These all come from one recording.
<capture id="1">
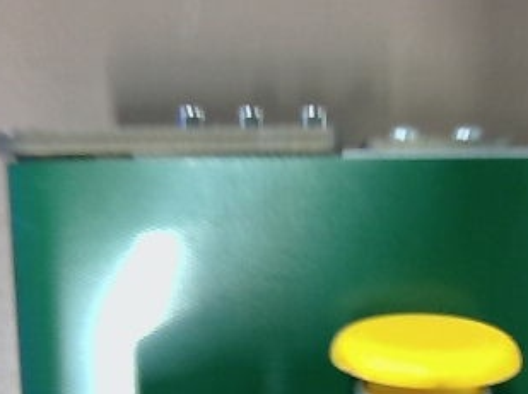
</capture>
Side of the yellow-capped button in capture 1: right.
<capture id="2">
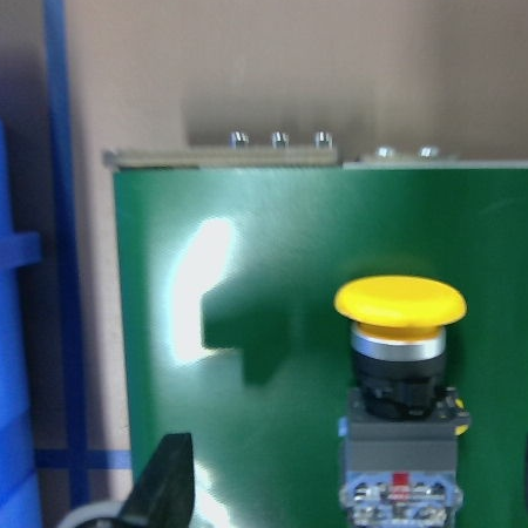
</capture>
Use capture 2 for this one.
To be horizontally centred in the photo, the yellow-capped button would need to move left.
